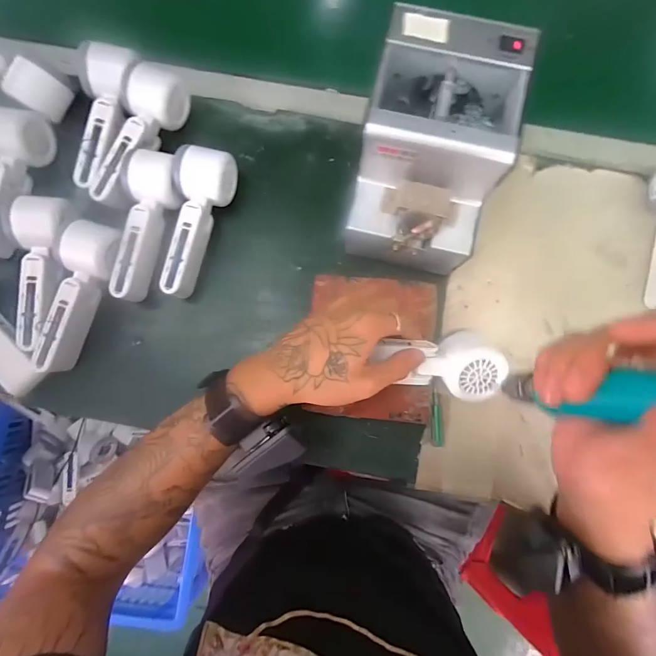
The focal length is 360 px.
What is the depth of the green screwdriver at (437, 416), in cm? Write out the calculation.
Edges: (437, 388), (436, 447)
Actual size across the view ~ 6.4 cm
Apparent size = sqrt((437 - 436)**2 + (447 - 388)**2) = 59 px
Distance from the camera = focal length * actual size / apparent size = 360 * 6.4 / 59 = 39.1 cm
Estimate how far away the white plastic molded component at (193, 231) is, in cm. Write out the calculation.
Edges: (203, 147), (186, 299)
Actual size across the view ~ 17.0 cm
Apparent size = sqrt((203 - 186)**2 + (299 - 147)**2) = 153 px
Distance from the camera = focal length * actual size / apparent size = 360 * 17.0 / 153 = 40.0 cm
